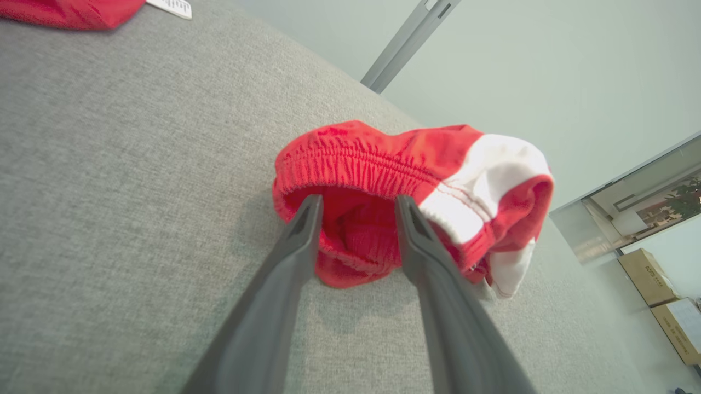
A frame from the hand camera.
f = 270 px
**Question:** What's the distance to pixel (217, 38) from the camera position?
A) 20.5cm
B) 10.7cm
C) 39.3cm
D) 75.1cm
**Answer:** A

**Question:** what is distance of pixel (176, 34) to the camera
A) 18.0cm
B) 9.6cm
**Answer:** A

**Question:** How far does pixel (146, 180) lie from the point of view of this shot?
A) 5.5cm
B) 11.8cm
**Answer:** B

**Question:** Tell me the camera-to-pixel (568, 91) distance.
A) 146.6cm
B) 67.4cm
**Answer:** B

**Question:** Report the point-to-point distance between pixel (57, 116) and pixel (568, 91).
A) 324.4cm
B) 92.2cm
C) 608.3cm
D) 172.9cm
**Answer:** B

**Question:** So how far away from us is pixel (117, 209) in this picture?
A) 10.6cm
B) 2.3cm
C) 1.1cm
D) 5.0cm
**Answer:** A

